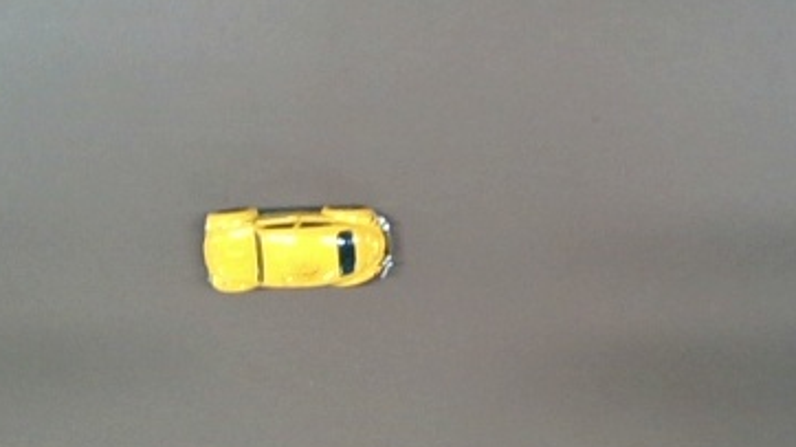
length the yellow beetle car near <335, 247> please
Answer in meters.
0.105
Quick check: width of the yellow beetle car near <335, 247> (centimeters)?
4.4
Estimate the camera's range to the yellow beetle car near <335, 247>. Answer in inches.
18.8
